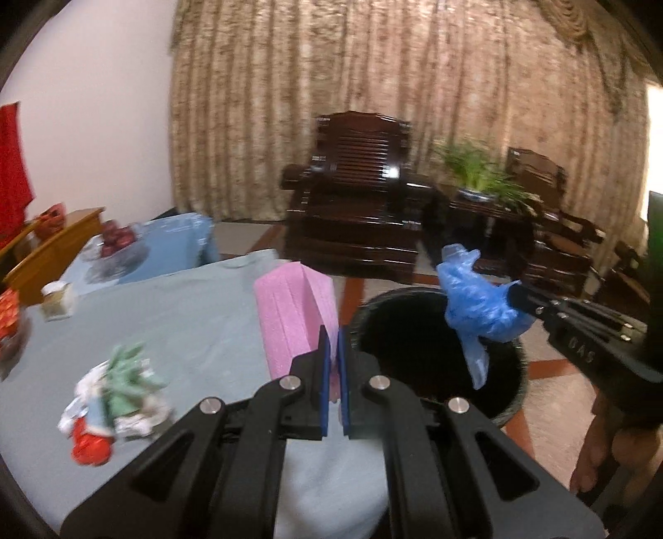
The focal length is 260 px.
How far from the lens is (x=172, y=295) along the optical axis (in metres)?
0.497

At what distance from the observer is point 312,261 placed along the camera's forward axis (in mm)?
1578

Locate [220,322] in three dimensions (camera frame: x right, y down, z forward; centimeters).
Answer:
(-21.7, 9.5, 44.8)

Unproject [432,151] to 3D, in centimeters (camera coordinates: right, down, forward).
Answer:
(79.9, -98.4, 179.4)

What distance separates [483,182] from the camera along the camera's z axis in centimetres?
146.2

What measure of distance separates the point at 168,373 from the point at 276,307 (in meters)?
0.336

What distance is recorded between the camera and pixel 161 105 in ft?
5.498

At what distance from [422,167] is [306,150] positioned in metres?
0.977

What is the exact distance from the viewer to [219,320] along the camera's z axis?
45.3 centimetres

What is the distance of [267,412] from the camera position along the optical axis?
0.063 meters

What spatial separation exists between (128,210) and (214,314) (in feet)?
6.833

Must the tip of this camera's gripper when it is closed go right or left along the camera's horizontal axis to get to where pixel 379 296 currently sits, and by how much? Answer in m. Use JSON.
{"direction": "right", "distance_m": 0.090}

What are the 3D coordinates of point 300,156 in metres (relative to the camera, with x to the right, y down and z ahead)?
(-0.295, -1.003, 2.045)

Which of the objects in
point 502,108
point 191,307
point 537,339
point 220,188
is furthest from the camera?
point 220,188

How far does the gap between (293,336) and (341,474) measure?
0.228 meters

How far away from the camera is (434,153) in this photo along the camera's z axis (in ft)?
5.859

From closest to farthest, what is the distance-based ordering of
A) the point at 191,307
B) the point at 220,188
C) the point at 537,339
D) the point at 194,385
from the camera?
the point at 194,385, the point at 191,307, the point at 537,339, the point at 220,188

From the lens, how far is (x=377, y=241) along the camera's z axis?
4.727 feet

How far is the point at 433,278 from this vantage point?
1.597 m

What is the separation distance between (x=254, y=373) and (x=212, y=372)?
71mm

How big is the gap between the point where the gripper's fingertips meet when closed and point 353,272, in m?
1.462

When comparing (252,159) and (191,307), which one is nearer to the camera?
(191,307)

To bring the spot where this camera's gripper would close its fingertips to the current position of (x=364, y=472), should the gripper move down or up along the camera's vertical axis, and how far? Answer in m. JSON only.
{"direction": "down", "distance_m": 0.202}

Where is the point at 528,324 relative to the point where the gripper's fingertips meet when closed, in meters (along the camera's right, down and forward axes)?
(0.145, 0.004, 0.017)

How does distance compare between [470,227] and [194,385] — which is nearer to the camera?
[194,385]

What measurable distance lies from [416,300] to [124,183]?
237.4 cm
